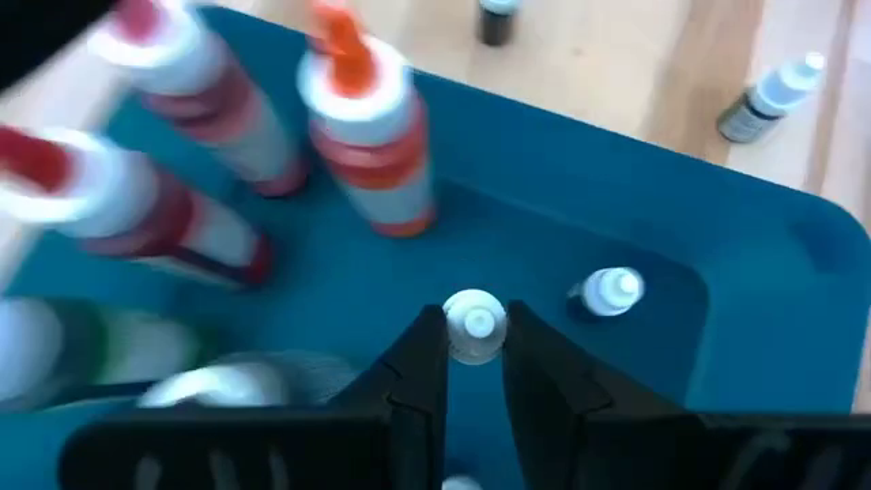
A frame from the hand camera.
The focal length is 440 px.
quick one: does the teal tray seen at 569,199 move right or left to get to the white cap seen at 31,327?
left

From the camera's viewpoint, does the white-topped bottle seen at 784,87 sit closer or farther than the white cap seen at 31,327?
farther

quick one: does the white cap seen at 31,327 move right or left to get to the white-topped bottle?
right

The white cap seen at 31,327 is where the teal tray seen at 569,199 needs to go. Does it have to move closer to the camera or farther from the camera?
closer

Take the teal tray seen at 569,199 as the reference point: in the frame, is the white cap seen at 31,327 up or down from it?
down

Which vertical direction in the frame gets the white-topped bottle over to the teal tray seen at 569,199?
down

